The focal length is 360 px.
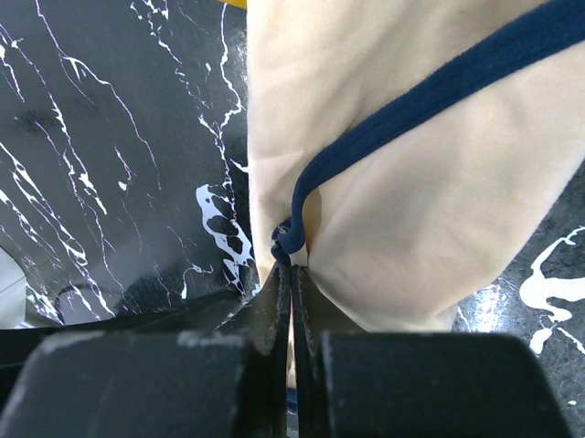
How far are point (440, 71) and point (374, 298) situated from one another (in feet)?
0.262

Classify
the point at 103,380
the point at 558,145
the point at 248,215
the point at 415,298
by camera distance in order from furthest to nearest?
the point at 248,215 → the point at 415,298 → the point at 558,145 → the point at 103,380

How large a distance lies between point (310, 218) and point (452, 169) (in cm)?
5.0

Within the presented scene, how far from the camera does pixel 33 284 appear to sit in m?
0.354

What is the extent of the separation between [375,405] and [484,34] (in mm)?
86

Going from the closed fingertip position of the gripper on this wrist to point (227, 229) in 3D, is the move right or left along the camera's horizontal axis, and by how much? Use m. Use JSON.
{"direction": "left", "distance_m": 0.030}

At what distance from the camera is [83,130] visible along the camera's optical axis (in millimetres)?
173

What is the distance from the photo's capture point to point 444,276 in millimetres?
117

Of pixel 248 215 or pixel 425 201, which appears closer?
pixel 425 201

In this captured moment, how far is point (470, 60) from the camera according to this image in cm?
8.4

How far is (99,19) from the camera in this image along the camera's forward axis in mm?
130

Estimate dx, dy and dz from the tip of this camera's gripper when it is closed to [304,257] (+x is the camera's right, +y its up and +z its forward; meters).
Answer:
(0.005, 0.006, -0.015)

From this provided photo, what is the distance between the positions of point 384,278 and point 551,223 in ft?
0.172

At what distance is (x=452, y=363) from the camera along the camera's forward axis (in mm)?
32

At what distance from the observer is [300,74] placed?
0.102 meters

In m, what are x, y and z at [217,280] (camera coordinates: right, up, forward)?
(-0.043, -0.031, 0.193)

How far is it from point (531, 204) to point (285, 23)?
0.270 ft

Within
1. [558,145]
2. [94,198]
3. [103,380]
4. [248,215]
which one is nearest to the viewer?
[103,380]

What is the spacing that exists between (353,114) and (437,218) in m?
0.040

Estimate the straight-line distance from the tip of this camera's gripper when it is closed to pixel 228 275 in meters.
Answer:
0.048

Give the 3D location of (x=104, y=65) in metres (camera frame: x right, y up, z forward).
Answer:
(-0.077, 0.063, 0.142)

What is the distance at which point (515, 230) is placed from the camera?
10.0 cm

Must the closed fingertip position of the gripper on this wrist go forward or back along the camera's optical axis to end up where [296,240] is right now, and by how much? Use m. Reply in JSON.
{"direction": "back", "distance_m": 0.018}

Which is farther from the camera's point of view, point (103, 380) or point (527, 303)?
point (527, 303)

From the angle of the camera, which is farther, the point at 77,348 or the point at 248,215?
the point at 248,215

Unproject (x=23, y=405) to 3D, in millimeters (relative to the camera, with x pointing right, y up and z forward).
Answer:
(-24, -16, 31)

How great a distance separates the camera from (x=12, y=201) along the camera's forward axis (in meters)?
0.262
